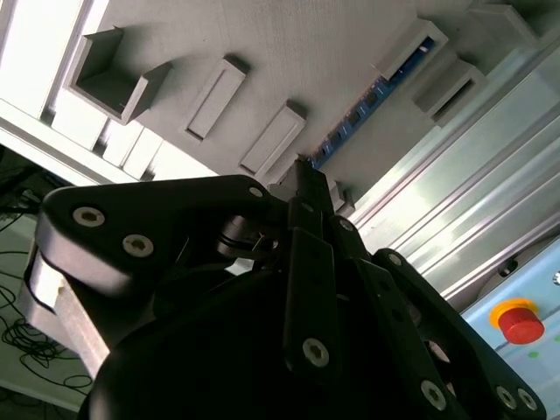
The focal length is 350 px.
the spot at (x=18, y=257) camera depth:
126cm
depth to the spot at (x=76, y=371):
164cm
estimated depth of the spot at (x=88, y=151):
26cm
